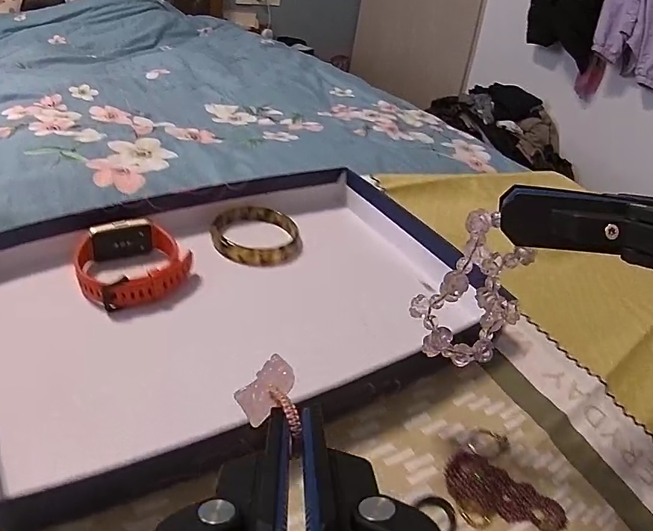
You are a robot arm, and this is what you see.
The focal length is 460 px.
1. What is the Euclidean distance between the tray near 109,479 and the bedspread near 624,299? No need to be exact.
41 cm or so.
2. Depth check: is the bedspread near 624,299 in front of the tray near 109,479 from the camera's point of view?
No
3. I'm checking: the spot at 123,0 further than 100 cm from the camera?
Yes
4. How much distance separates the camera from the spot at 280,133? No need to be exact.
Roughly 76 cm.
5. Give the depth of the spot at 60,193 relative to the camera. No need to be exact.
I'd estimate 44 cm.
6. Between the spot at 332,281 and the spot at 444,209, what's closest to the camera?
The nearer one is the spot at 332,281.
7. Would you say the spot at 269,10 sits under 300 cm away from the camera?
Yes
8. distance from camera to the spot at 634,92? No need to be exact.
Estimated at 130 cm.
